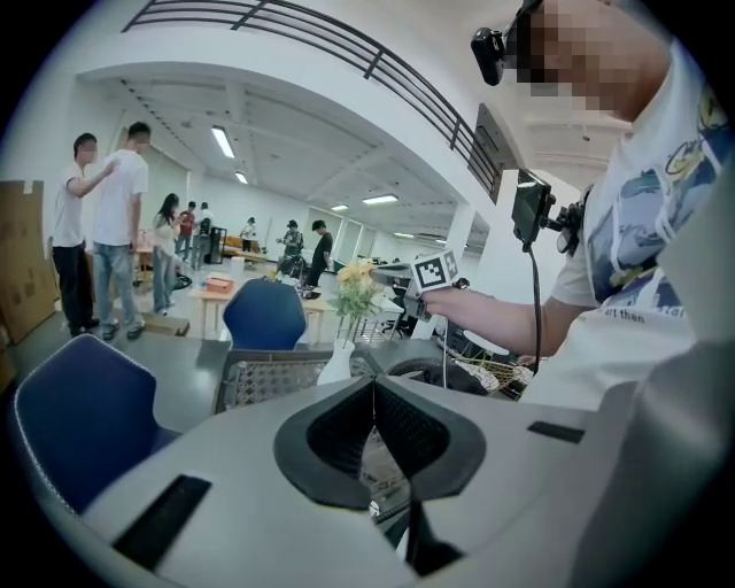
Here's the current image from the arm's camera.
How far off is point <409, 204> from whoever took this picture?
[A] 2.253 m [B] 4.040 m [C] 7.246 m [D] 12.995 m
B

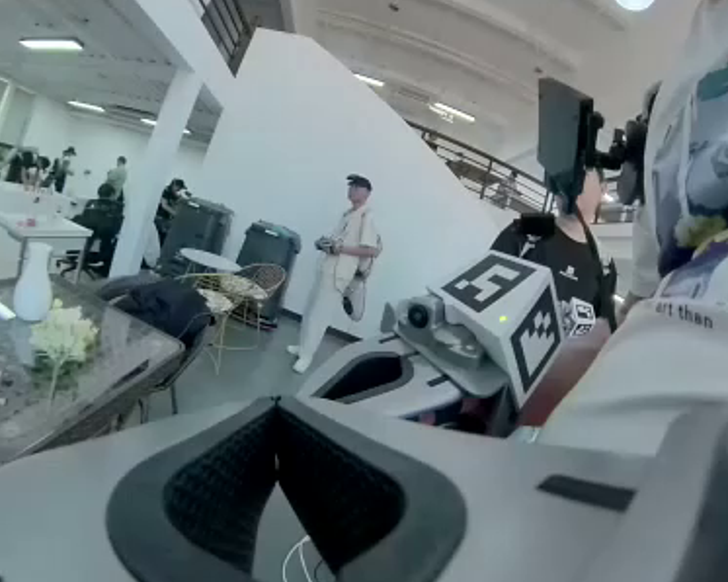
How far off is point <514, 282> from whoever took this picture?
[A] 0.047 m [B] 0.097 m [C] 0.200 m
C

